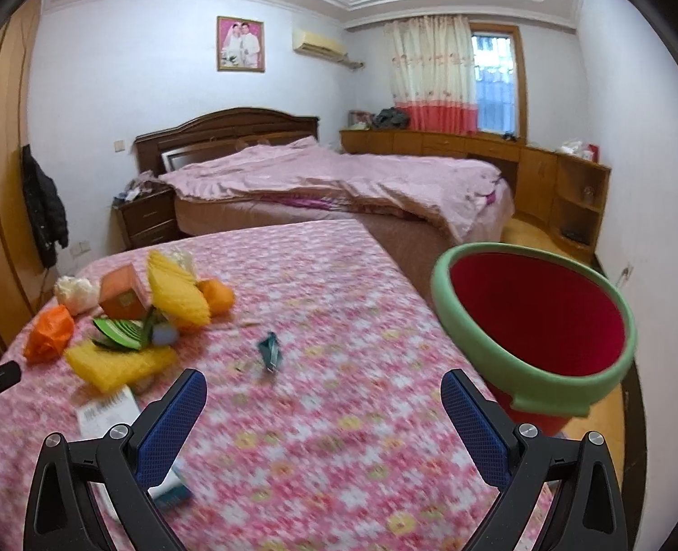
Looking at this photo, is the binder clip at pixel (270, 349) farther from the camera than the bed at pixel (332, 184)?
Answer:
no
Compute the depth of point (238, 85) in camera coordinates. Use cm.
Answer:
Estimated at 210.4 centimetres.
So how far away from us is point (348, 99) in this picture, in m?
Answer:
Looks like 3.367 metres.
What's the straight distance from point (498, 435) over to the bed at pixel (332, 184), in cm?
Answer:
Estimated: 101.7 centimetres.
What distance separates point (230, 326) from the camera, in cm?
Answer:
Roughly 23.0 centimetres.
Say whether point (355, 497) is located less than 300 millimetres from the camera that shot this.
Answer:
yes
